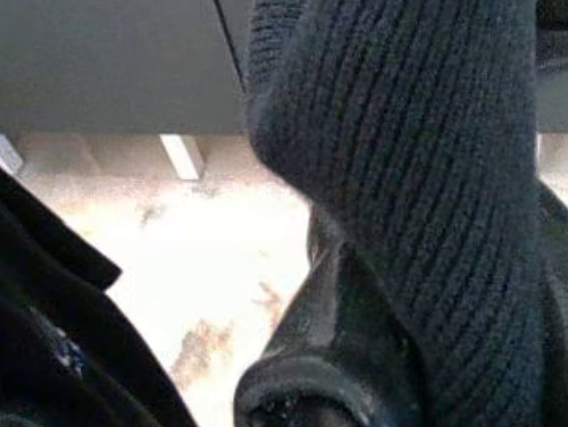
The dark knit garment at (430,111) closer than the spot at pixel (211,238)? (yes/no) Yes.
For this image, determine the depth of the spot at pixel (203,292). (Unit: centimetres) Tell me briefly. The camera is separated from the spot at pixel (203,292) by 110.7 centimetres.
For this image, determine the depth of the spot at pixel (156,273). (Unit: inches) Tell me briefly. Along the camera's viewing axis, the spot at pixel (156,273) is 45.5 inches out.
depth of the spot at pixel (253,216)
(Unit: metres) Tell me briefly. The spot at pixel (253,216) is at a depth of 1.200 metres.
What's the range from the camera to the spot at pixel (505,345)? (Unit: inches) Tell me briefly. Measured from the camera, the spot at pixel (505,345) is 2.2 inches away.
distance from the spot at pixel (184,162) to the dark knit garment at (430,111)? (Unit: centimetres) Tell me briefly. From the spot at pixel (184,162) to the dark knit garment at (430,111) it is 116.5 centimetres.
